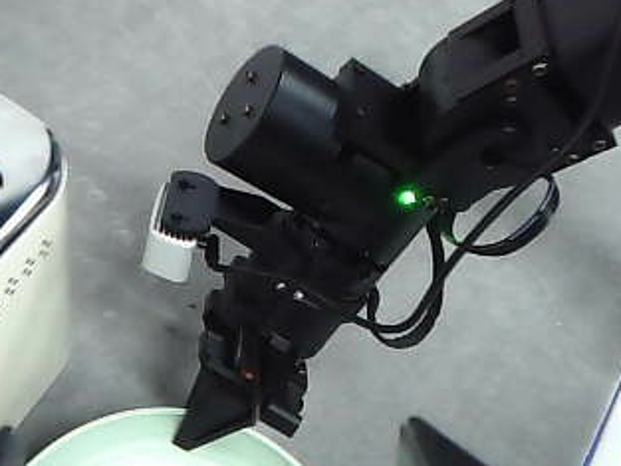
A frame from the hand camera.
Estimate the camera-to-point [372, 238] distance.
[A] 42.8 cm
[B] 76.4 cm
[A]
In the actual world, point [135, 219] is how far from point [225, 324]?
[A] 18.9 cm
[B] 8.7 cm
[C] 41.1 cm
[A]
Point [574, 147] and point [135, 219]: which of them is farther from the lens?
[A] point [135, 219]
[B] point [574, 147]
[A]
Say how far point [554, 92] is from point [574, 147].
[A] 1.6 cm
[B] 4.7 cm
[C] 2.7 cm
[C]
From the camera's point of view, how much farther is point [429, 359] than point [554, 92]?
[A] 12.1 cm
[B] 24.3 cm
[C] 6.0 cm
[B]
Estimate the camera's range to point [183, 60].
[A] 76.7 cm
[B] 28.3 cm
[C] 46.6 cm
[A]
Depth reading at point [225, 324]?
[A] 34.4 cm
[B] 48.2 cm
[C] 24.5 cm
[B]
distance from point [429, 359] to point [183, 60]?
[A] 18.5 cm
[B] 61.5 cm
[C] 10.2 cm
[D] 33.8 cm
[D]
